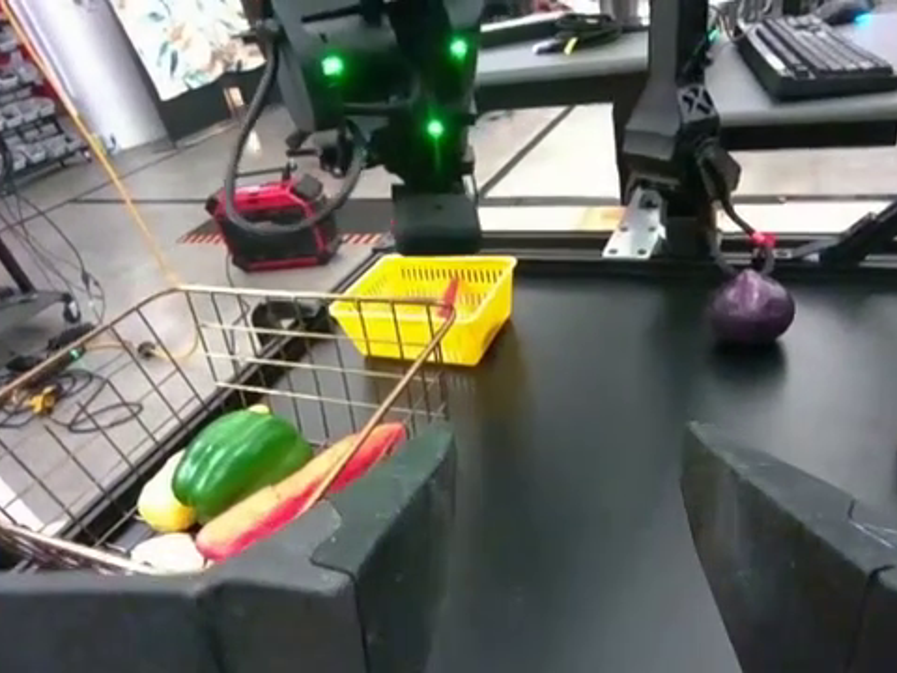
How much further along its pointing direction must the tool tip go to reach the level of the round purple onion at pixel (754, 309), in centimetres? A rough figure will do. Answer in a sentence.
The forward offset of the round purple onion at pixel (754, 309) from the gripper's fingertips along the gripper's axis is 36 centimetres.
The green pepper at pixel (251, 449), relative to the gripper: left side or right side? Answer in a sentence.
For alignment with the green pepper at pixel (251, 449), the direction of travel is left.
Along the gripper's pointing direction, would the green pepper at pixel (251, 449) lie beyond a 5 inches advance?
Yes
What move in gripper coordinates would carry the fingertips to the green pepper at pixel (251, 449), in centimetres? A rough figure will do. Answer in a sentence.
The fingertips will meet the green pepper at pixel (251, 449) after a gripper-frame move of 18 centimetres to the left, 14 centimetres down and 25 centimetres forward.
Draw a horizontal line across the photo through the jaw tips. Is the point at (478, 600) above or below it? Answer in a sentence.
In the photo, the point at (478, 600) is below the jaw tips.
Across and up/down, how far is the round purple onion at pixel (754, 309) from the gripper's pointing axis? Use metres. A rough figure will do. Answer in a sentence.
The alignment correction needed for the round purple onion at pixel (754, 309) in the tool frame is 0.18 metres to the right and 0.08 metres down.
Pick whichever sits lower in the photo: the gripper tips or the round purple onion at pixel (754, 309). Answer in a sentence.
The gripper tips are lower in the photo.
